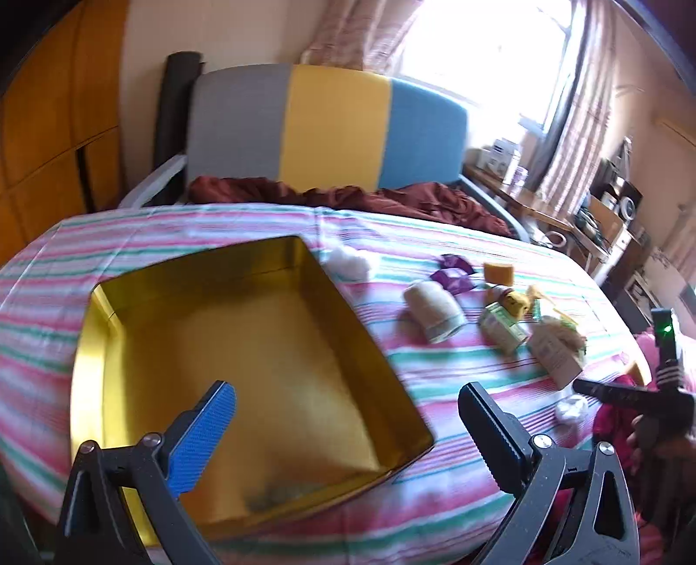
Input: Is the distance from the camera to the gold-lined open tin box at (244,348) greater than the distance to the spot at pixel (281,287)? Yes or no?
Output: no
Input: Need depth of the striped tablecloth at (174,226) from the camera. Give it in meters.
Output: about 0.387 meters
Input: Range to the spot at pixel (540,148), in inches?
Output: about 46.1 inches
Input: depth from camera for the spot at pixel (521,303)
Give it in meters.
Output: about 0.329 meters
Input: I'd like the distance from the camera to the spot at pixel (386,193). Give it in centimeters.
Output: about 69.8 centimeters
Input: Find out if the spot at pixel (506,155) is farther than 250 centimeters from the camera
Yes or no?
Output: no
